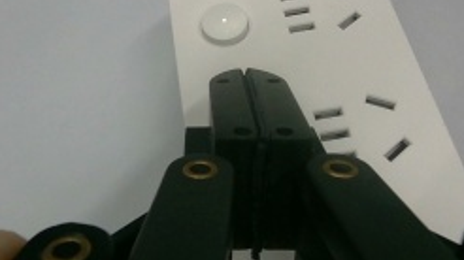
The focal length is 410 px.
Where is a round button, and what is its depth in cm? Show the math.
Position in the image: (223, 23)
Endpoints: (209, 40), (240, 9)
Apparent size = √((240 - 209)² + (40 - 9)²) = 44 px
Physical size ≈ 1.5 cm
Distance = focal length · physical size / apparent size = 410 · 1.5 / 44 = 14.0 cm
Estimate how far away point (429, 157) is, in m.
0.105
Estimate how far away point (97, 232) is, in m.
0.065
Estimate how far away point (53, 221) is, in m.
0.140
